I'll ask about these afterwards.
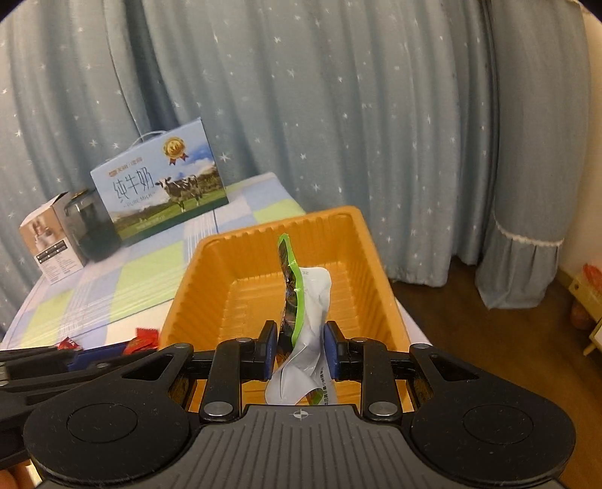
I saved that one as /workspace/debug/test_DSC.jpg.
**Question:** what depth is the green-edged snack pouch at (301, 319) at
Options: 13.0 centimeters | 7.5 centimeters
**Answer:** 13.0 centimeters

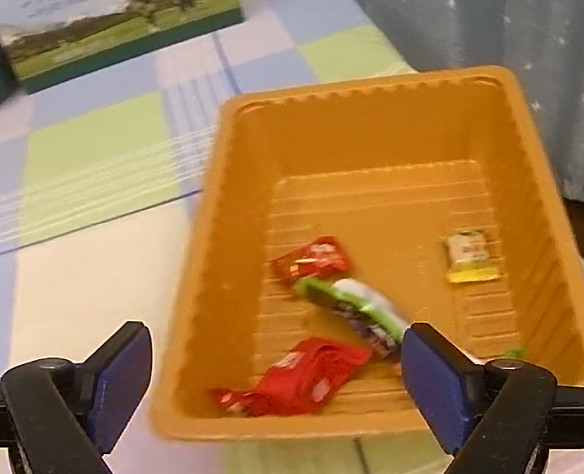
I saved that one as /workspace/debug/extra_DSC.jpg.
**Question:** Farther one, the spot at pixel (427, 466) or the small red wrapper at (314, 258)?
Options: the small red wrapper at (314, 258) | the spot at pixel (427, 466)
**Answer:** the small red wrapper at (314, 258)

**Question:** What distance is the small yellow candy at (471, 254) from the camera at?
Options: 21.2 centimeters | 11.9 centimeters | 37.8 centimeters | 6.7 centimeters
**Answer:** 37.8 centimeters

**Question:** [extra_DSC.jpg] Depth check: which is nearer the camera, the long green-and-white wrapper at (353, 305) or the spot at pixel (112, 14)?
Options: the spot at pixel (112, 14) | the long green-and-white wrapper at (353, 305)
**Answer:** the long green-and-white wrapper at (353, 305)

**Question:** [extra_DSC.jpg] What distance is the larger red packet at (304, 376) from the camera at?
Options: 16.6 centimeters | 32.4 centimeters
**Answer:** 32.4 centimeters

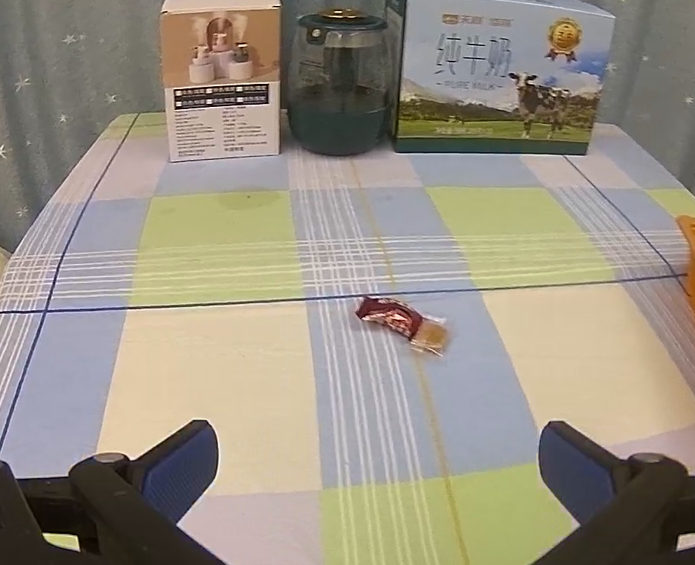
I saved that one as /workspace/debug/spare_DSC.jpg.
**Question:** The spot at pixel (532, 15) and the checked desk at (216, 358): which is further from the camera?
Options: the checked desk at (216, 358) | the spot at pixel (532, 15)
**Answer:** the spot at pixel (532, 15)

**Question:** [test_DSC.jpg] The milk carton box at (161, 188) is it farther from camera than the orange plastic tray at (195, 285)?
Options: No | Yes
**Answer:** Yes

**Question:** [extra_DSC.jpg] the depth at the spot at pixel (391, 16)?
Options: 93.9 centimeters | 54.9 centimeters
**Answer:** 93.9 centimeters

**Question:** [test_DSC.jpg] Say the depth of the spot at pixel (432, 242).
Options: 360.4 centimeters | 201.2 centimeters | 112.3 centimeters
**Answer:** 112.3 centimeters

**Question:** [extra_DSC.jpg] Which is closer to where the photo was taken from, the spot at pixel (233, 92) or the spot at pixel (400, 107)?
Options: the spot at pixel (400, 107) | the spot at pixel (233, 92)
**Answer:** the spot at pixel (400, 107)

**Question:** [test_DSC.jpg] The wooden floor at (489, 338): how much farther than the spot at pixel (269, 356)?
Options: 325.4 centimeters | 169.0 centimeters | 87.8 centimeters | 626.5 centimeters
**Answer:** 87.8 centimeters

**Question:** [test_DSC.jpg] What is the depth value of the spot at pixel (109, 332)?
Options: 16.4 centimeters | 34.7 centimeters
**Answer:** 34.7 centimeters

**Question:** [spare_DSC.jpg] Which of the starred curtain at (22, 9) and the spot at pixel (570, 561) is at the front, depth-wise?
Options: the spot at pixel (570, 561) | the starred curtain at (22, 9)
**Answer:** the spot at pixel (570, 561)

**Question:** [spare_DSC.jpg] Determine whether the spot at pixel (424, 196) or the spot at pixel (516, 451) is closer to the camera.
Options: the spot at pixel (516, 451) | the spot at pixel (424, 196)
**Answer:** the spot at pixel (516, 451)

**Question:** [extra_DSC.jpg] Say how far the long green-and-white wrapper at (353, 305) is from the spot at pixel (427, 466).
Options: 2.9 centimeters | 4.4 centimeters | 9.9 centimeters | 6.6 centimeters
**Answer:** 9.9 centimeters

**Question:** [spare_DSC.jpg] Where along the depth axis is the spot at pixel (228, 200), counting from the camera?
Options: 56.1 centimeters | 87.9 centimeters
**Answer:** 56.1 centimeters

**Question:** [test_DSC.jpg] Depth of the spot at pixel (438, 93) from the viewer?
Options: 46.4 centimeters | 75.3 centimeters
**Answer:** 75.3 centimeters

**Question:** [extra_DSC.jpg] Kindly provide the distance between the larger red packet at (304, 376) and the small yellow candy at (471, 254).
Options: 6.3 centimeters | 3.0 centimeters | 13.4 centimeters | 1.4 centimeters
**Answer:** 13.4 centimeters

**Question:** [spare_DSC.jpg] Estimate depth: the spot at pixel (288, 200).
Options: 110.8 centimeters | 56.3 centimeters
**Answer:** 56.3 centimeters

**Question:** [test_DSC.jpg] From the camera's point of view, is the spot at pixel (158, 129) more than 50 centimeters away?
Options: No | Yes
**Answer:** Yes

